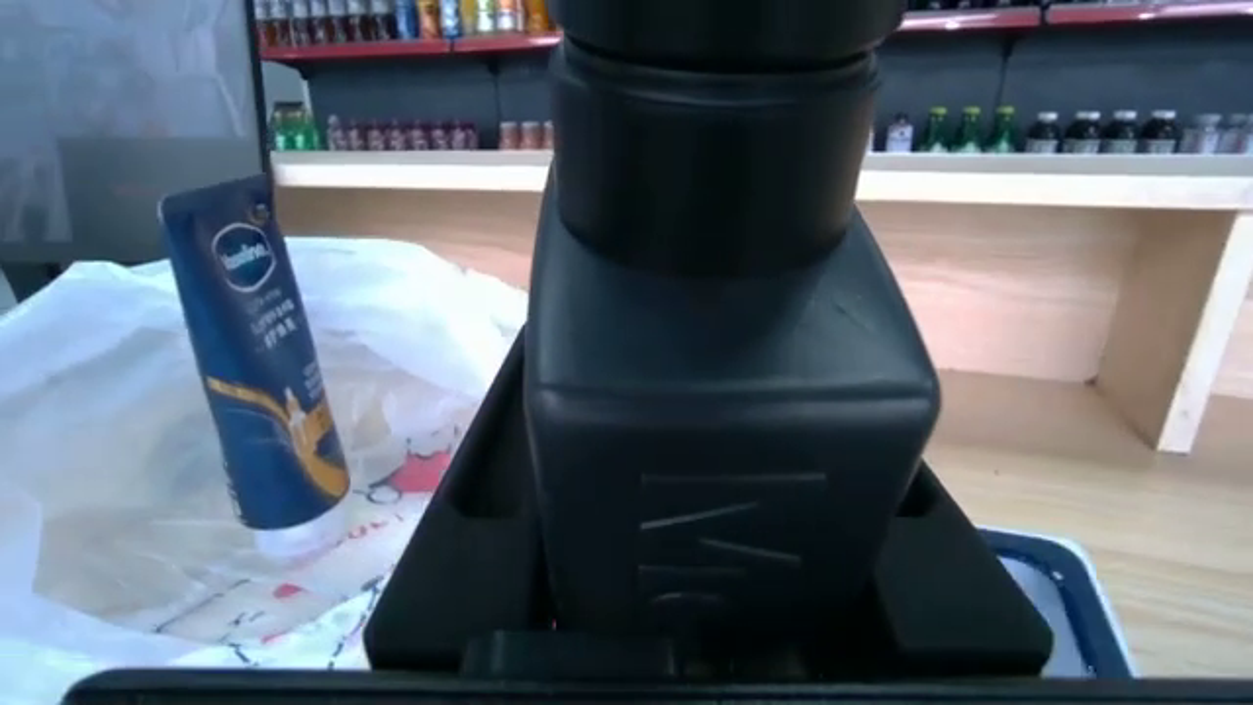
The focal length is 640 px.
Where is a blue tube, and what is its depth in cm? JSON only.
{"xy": [265, 363], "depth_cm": 30.4}
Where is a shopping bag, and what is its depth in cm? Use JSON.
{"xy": [118, 353], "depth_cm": 35.3}
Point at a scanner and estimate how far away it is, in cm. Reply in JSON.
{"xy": [1067, 578], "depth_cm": 23.1}
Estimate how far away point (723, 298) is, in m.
0.062
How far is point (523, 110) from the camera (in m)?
1.977
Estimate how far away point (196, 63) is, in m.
0.533
